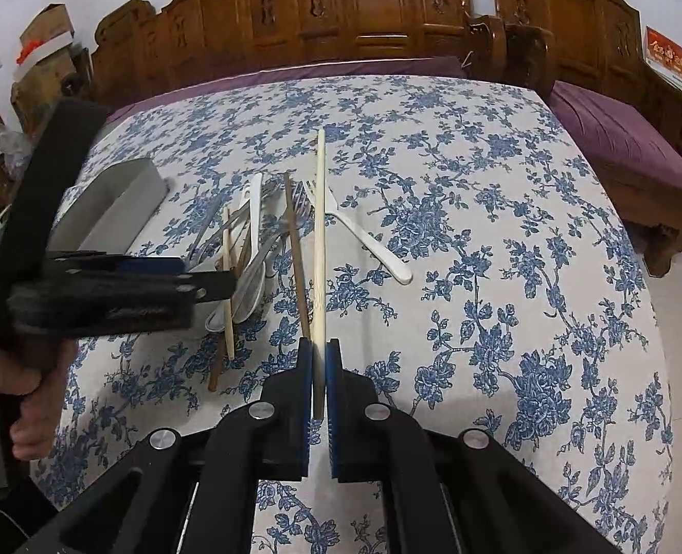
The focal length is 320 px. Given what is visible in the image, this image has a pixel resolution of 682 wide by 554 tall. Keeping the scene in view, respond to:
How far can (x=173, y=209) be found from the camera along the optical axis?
0.344m

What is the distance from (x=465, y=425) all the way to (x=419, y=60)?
118.1cm

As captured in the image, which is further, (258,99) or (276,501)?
(258,99)

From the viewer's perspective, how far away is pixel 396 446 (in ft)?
0.217

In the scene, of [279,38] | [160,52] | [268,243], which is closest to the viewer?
[268,243]

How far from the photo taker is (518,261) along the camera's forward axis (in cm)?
23.7

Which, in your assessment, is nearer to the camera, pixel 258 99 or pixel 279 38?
pixel 258 99

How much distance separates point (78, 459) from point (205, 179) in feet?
1.156

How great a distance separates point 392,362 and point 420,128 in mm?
326

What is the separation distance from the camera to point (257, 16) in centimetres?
97.7

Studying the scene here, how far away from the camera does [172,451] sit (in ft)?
0.193

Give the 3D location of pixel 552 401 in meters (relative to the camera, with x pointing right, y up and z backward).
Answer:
(0.143, -0.083, -0.165)

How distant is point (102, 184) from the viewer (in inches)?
14.07

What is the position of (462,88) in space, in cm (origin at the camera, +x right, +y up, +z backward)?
(23.1, 34.4, -48.0)

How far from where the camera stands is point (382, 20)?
90.7 centimetres

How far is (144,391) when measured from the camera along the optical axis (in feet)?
0.662

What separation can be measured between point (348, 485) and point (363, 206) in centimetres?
23.8

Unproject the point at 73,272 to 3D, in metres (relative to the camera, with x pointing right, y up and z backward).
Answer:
(-0.102, 0.001, -0.090)

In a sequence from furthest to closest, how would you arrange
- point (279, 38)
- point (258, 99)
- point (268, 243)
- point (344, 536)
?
point (279, 38) → point (258, 99) → point (268, 243) → point (344, 536)

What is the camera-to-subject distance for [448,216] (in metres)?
0.278

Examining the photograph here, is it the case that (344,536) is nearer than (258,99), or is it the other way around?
(344,536)

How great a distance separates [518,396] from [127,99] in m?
2.120

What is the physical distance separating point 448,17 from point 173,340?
51.27 inches
